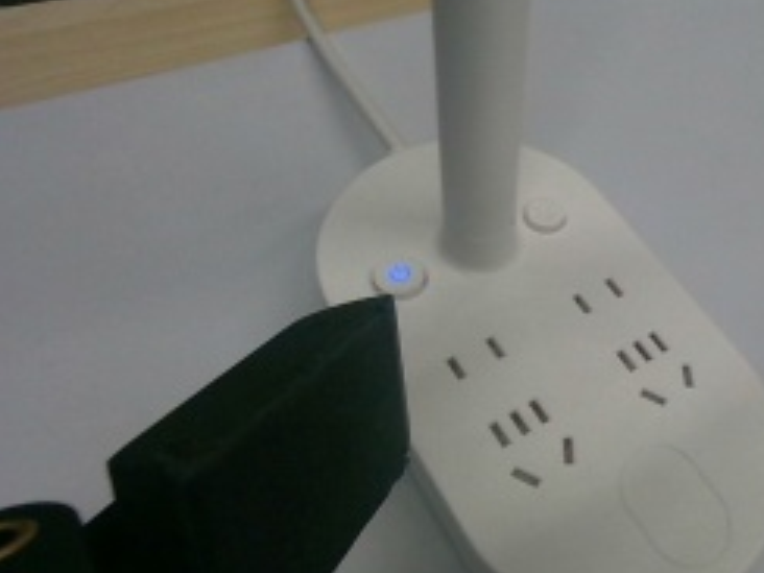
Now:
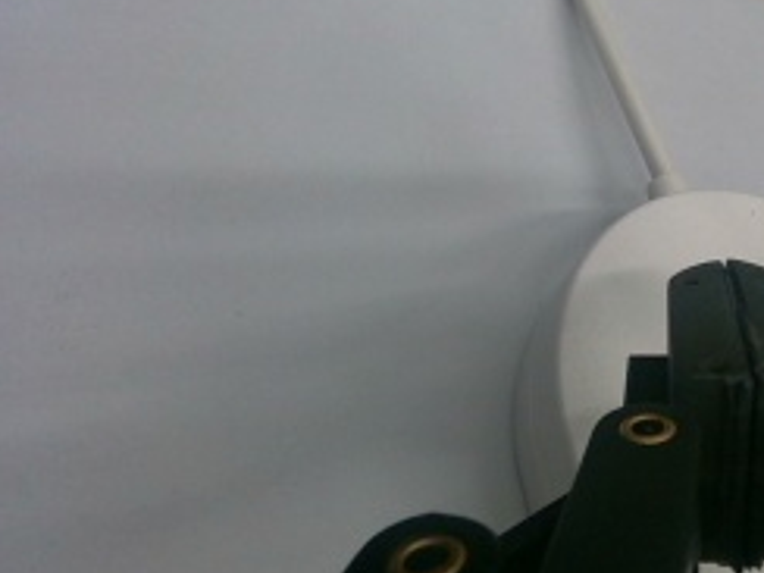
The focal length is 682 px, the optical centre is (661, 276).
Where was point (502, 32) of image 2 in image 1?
[276, 99]
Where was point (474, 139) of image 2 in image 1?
[270, 173]
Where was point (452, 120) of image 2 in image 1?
[252, 167]
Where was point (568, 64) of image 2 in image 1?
[329, 102]
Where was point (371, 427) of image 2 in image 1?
[240, 352]
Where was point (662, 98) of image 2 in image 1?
[407, 100]
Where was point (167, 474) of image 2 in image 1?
[126, 406]
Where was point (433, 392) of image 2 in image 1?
[276, 324]
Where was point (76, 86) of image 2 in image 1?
[5, 228]
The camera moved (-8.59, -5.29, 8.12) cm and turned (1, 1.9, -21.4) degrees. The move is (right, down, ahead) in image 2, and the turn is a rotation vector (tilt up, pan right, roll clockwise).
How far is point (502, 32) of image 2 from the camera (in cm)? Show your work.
Same point in image 1: (276, 99)
Lens distortion: small
Corrected for the turn = (276, 99) rotated by (-1, -1.9, 21.4) degrees = (339, -25)
Shift in x = 339 - 502 = -163 px
Pixels from centre = 339 - 661 = -322 px
Depth = (focal length · move right - pixels from centre · move ahead) / shift = (682 · (-8.59) - (-322) · 8.12) / (-163) = (-5858.38 - (-2614.64)) / (-163) = -3243.74 / (-163) = 19.9 cm
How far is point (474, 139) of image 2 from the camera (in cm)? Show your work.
Same point in image 1: (270, 173)
Lens distortion: small
Corrected for the turn = (270, 173) rotated by (-1, -1.9, 21.4) degrees = (305, 42)
Shift in x = 305 - 474 = -169 px
Pixels from centre = 305 - 661 = -356 px
Depth = (focal length · move right - pixels from centre · move ahead) / shift = (682 · (-8.59) - (-356) · 8.12) / (-169) = (-5858.38 - (-2890.72)) / (-169) = -2967.66 / (-169) = 17.6 cm
